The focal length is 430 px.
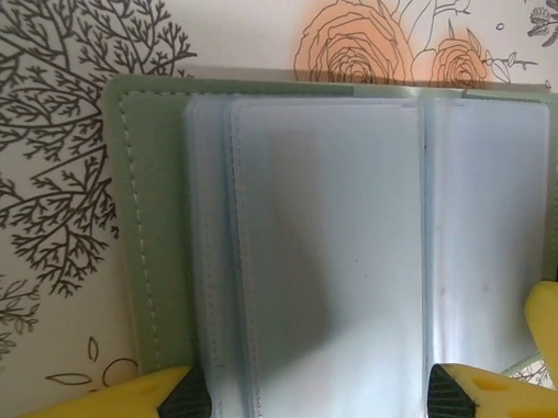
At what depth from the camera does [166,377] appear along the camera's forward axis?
0.083 m

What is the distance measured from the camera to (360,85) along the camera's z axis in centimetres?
11.3

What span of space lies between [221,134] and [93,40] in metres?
0.029

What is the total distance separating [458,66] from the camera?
0.435ft

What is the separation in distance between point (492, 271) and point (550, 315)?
24 millimetres

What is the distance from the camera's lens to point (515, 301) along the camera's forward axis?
0.149 meters

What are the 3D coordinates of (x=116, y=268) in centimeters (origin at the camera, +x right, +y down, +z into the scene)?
(-3.2, 1.2, 8.8)

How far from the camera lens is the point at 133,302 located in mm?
88

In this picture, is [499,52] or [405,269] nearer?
[405,269]

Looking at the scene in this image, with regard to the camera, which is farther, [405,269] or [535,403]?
[405,269]

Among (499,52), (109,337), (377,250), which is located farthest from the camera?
(499,52)

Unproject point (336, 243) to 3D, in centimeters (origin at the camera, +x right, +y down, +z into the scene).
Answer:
(1.4, 0.9, 10.6)

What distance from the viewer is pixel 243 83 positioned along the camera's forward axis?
0.098 metres

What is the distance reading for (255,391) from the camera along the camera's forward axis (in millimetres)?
99

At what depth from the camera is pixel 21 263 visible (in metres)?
0.080

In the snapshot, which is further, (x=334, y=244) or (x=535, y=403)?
(x=334, y=244)

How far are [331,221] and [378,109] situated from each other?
1.24 inches

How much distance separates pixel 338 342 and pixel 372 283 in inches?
0.71

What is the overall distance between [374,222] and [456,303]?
4.6 cm

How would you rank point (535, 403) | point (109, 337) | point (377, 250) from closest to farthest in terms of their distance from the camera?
1. point (535, 403)
2. point (109, 337)
3. point (377, 250)

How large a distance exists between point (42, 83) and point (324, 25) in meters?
0.065

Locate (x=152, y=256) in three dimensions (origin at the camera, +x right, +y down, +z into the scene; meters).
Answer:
(-0.026, 0.010, 0.089)

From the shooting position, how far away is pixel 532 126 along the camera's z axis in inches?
5.72
